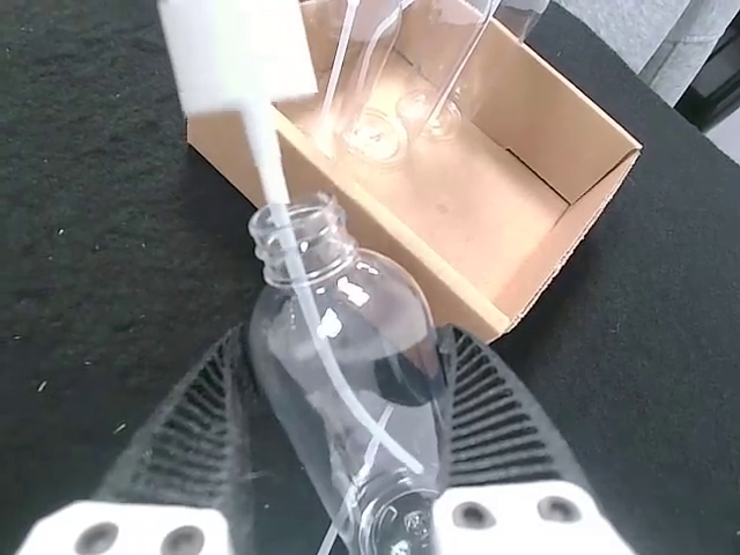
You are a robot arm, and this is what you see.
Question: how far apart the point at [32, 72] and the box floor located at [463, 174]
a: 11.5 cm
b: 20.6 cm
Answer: b

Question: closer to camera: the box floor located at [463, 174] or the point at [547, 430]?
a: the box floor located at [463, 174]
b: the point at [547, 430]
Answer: b

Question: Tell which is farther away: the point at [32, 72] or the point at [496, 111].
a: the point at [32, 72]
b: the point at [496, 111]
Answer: b

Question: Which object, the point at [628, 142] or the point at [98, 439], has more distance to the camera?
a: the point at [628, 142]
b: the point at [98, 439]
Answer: a

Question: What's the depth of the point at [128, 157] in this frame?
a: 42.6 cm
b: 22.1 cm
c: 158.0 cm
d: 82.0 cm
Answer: b

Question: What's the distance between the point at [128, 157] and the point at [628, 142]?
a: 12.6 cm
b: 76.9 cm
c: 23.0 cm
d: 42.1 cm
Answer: c

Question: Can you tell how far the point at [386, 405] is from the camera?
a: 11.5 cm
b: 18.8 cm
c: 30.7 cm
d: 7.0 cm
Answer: a

